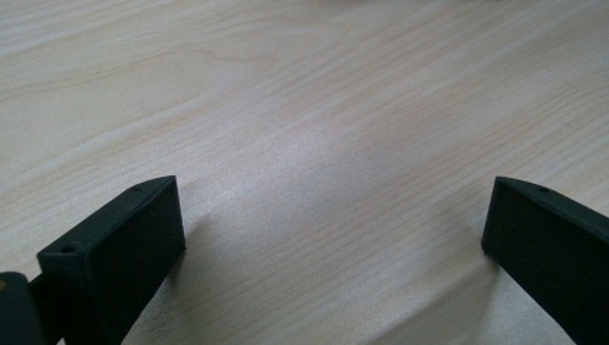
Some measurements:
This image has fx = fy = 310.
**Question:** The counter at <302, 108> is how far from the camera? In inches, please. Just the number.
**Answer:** 5.6

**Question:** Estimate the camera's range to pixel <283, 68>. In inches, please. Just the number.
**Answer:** 6.1

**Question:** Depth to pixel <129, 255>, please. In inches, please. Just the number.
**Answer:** 2.8

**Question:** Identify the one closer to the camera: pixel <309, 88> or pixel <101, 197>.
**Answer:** pixel <101, 197>

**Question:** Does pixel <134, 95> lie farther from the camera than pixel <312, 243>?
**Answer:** Yes

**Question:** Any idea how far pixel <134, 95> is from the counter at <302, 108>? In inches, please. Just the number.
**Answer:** 3.1

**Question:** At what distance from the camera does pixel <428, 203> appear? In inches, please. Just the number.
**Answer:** 4.8

